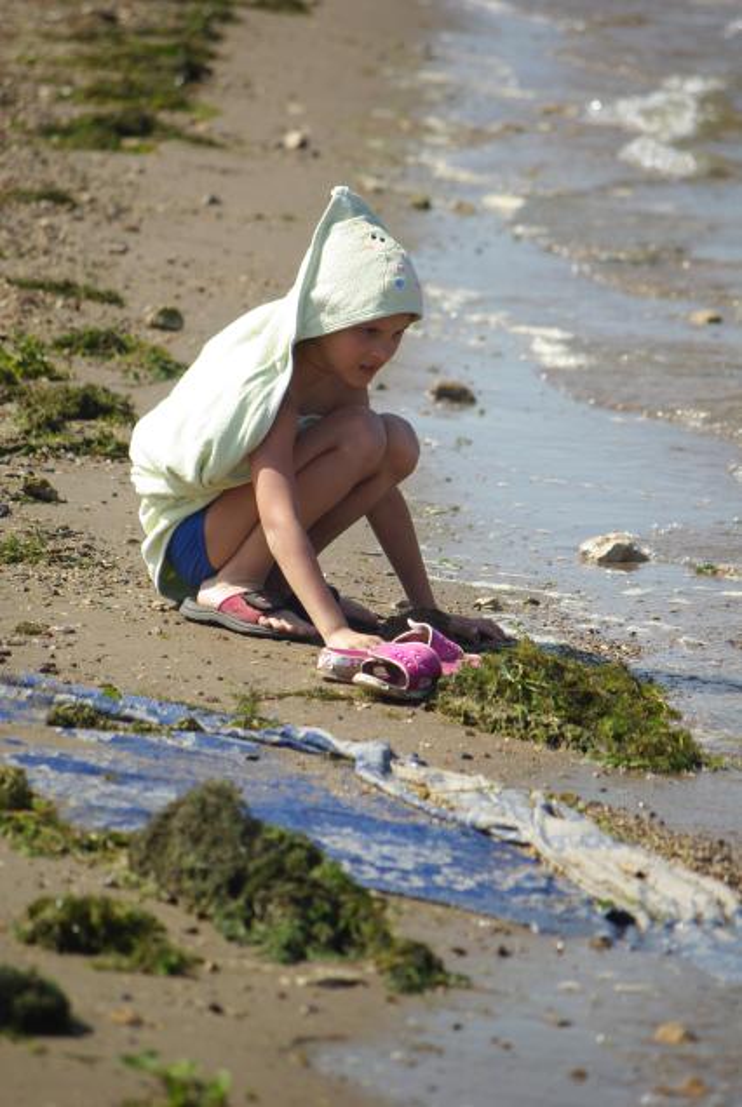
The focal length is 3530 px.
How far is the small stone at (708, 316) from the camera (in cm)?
1764.9
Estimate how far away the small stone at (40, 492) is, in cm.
1112.7
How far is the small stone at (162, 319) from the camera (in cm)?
1543.5
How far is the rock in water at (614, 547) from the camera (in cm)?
1126.9
